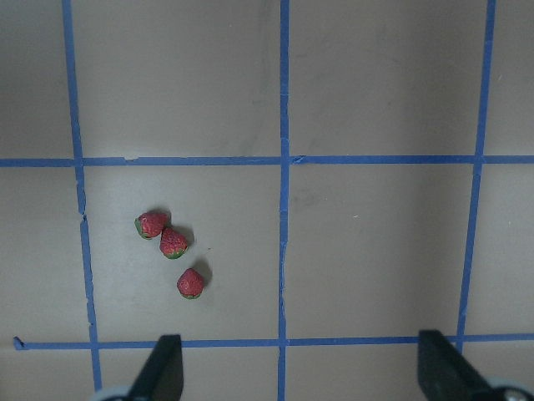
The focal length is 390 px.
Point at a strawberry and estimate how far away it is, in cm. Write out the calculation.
Location: (189, 284)
Opposite edges: (182, 295), (199, 275)
Span in pixels = √((199 - 182)² + (295 - 275)²) = 26 px
Actual span ≈ 3.1 cm
Distance from the camera = focal length · actual span / span in pixels = 390 · 3.1 / 26 = 46.5 cm
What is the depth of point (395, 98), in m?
0.455
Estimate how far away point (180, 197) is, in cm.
47.0
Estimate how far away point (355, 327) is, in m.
0.506
